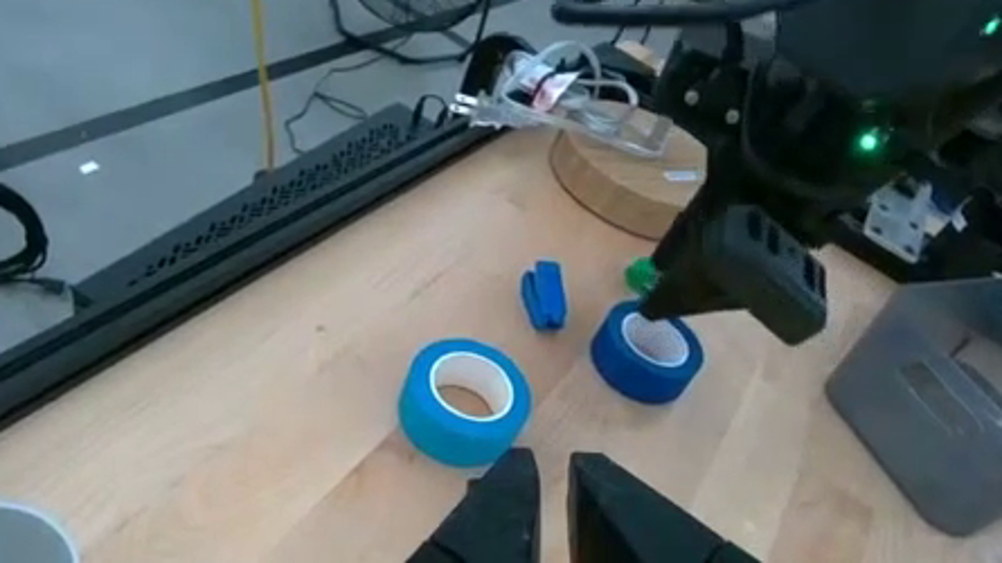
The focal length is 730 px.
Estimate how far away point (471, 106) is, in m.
0.528
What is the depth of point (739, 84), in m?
0.294
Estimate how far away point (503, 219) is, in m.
0.501
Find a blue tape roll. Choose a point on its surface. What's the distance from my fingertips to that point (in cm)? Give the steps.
Where the fingertips would meet: pixel (548, 473), depth ≈ 11.0 cm
Blue tape roll: pixel (462, 440), depth ≈ 33.7 cm
Forward = object depth - fingertip depth = 33.7 - 11.0 = 22.7 cm
Right of the fingertips ≈ -1.8 cm
Down from the fingertips ≈ 2.4 cm
Total distance = √(forward² + right² + down²) = √(22.7² + (-1.8)² + 2.4²) = 22.9 cm
